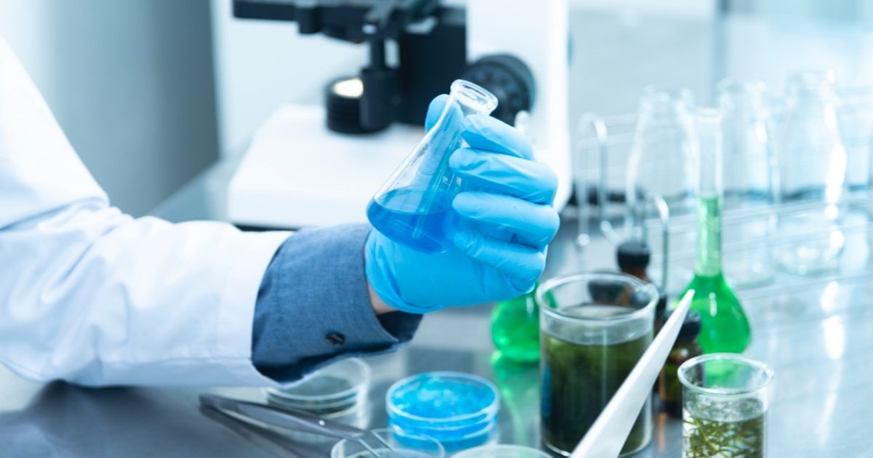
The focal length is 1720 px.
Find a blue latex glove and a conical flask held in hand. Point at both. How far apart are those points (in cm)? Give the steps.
Blue latex glove: at (483, 231), depth ≈ 101.8 cm
Conical flask held in hand: at (429, 179), depth ≈ 98.5 cm
Difference in the image plane ≈ 4.3 cm
Depth difference = 101.8 − 98.5 = 3.3 cm
Straight-line distance = √(difference in the image plane² + depth difference²) = √(4.3² + 3.3²) = 5.4 cm
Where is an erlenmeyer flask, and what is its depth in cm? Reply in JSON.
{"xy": [747, 182], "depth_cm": 137.7}
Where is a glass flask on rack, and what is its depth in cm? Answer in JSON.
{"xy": [708, 253], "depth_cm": 112.7}
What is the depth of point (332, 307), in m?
1.13
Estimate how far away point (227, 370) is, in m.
1.15
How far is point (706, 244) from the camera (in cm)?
112.6
